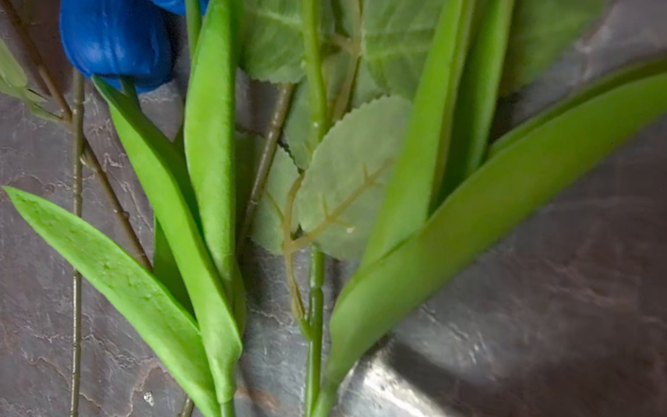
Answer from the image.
the spot at pixel (480, 144) camera distance:
0.090 m
estimated depth of the spot at pixel (216, 201):
0.127 m
which nearer the spot at pixel (23, 336) vs the spot at pixel (205, 149):
The spot at pixel (205, 149)
measured distance the spot at pixel (205, 149) to the spot at pixel (469, 184):
0.081 m
the spot at pixel (469, 184) camera depth:
0.085 m
depth at the spot at pixel (645, 415):
0.086 m
the spot at pixel (413, 134) range from camera:
0.091 m
